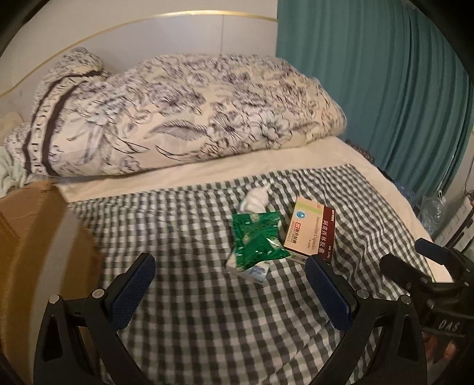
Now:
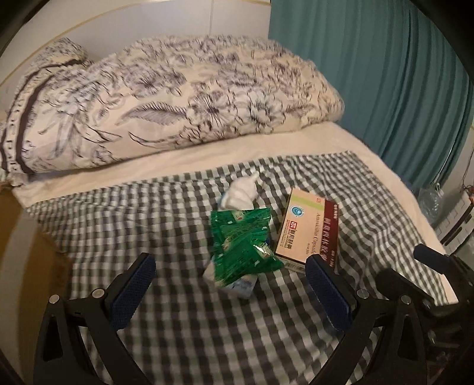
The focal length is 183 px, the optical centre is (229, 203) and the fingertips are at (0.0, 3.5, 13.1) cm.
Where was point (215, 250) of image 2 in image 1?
[236, 243]
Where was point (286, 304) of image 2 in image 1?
[293, 289]
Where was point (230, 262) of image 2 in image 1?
[248, 252]
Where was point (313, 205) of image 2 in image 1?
[314, 210]
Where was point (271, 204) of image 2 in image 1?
[279, 209]
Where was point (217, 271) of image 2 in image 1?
[238, 260]
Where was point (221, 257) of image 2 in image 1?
[241, 249]
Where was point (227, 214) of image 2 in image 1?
[245, 216]
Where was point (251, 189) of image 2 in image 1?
[263, 197]
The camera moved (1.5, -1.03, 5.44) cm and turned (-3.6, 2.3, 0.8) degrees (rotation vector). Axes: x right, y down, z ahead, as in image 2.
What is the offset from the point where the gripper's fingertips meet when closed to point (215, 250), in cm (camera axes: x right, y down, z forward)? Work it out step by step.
Same point in image 1: (236, 243)
Lens distortion: small
Without the rotation = (236, 243) rotated by (3.6, -2.3, -0.8) degrees = (229, 231)
Disparity in y = 231 − 250 = -19 px
Pixels from centre = 231 − 203 = 28 px
Depth = (focal length × move down − pixels from centre × move ahead) / disparity = (183 × (-1.03) − 28 × 5.44) / (-19) = (-188.49 − 152.32) / (-19) = -340.81 / (-19) = 17.9 cm
Right of the camera = (x − centre x) × depth / focal length = (215 − 229) × 17.9 / 183 = -1.4 cm
Down from the camera = (y − centre y) × depth / focal length = (250 − 203) × 17.9 / 183 = 4.6 cm
From the fingertips = (right, down, depth) − fingertips = (-1.4, 4.6, 17.9) − (0.0, 3.5, 13.1) = (-1.4, 1.1, 4.8) cm
Between the fingers? no
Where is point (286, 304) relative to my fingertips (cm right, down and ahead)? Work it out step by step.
Same point in image 1: (293, 289)
Lens distortion: too large to triangulate
Depth ≈ 16.8 cm
Right of the camera ≈ 6.1 cm
Down from the camera ≈ 10.9 cm
From the fingertips = (right, down, depth) − fingertips = (6.1, 10.9, 16.8) − (0.0, 3.5, 13.1) = (6.1, 7.4, 3.7) cm
Between the fingers? no
